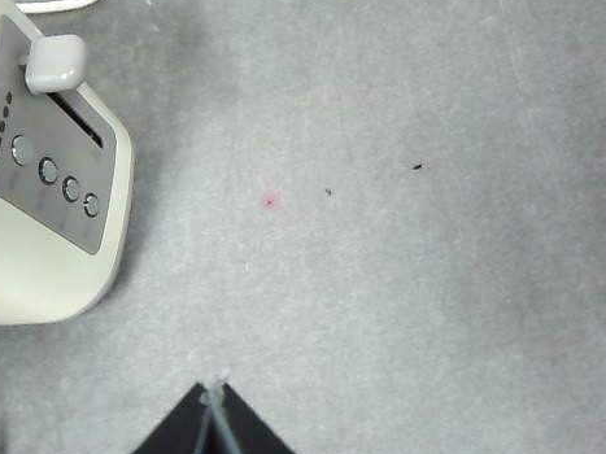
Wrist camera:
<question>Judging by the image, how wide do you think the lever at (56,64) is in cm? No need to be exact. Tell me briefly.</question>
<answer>The physical width of the lever at (56,64) comes out to 3 cm.</answer>
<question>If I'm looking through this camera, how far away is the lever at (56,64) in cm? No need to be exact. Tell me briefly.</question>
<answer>The camera sees the lever at (56,64) at a depth of 26 cm.</answer>
